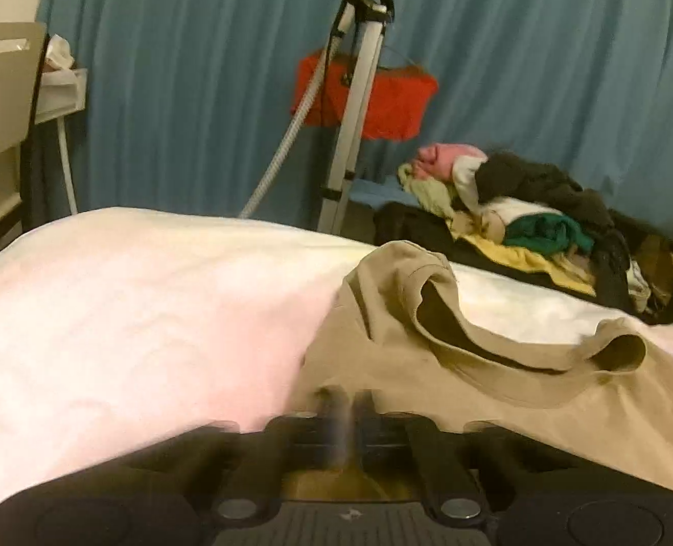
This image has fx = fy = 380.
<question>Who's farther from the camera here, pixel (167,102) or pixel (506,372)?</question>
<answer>pixel (167,102)</answer>
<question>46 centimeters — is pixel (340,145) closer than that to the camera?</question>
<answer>no</answer>
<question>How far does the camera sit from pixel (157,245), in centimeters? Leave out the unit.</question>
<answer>28.6</answer>
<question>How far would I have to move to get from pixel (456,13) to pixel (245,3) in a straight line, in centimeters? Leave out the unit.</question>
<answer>71.1</answer>
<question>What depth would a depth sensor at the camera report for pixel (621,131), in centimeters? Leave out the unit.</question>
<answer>114.6</answer>
